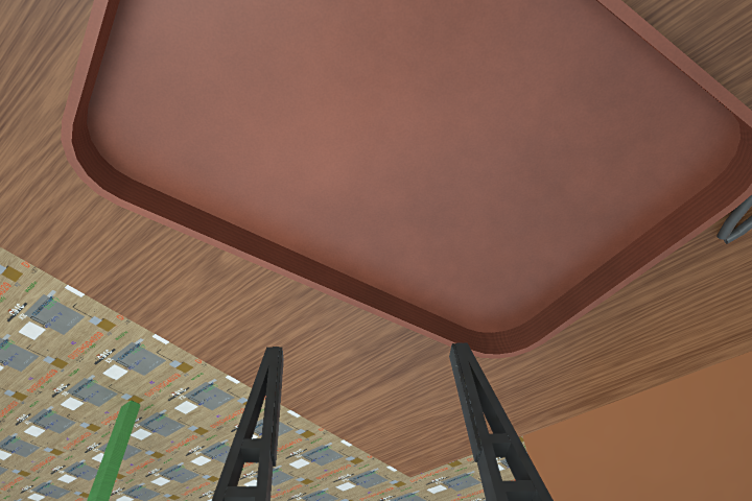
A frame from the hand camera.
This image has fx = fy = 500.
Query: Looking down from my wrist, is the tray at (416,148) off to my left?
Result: No.
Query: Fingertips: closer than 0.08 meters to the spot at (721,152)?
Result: No.
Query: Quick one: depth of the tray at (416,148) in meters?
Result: 0.194 meters.
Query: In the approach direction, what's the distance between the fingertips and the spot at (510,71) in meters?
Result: 0.080 meters.
